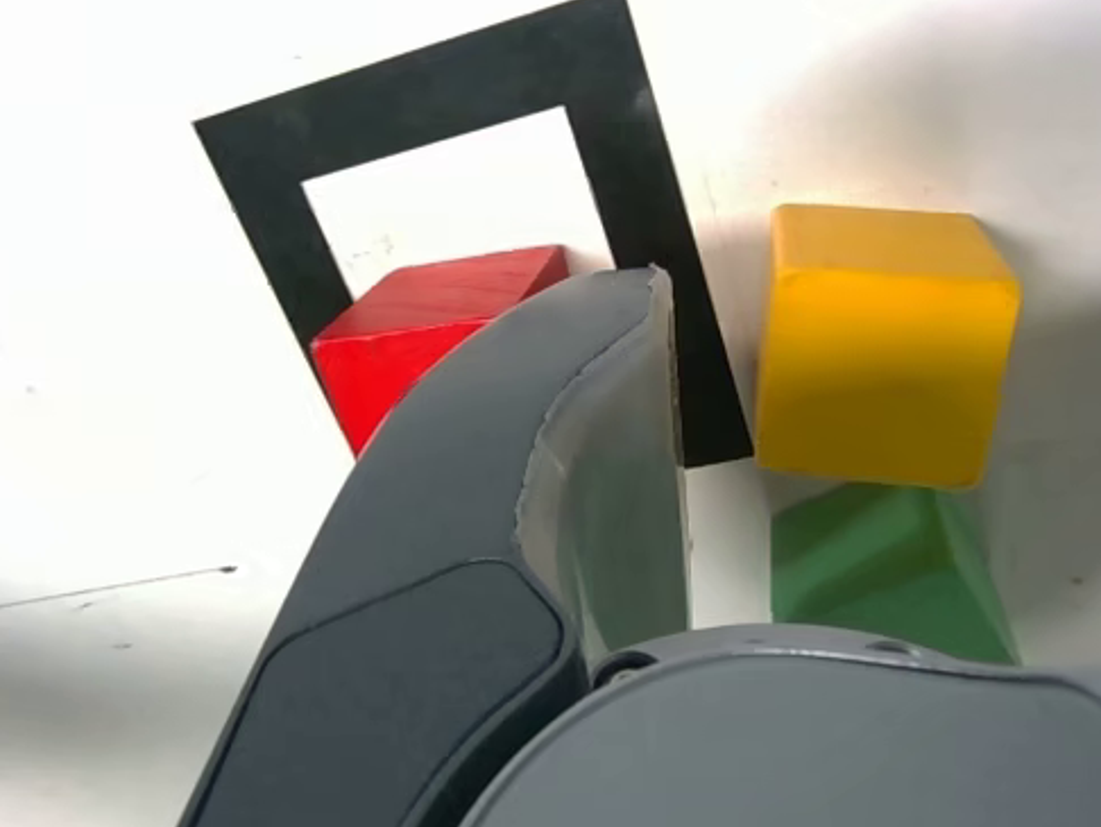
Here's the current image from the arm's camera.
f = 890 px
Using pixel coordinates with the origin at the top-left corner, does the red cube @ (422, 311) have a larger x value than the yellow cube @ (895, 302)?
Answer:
no
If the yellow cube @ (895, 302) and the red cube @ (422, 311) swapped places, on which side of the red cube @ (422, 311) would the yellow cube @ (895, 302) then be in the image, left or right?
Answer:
left
